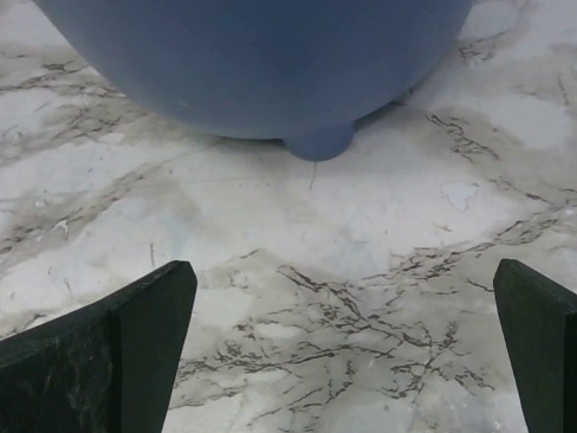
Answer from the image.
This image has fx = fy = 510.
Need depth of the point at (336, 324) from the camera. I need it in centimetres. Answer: 21.0 centimetres, roughly.
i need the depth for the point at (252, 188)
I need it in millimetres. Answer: Somewhere near 249 millimetres.
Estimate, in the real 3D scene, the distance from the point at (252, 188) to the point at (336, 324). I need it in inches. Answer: Close to 3.1 inches.
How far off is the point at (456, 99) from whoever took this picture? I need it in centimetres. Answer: The point at (456, 99) sits about 24.8 centimetres away.
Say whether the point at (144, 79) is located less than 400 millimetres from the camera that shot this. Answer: Yes
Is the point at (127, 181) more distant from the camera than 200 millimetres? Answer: Yes
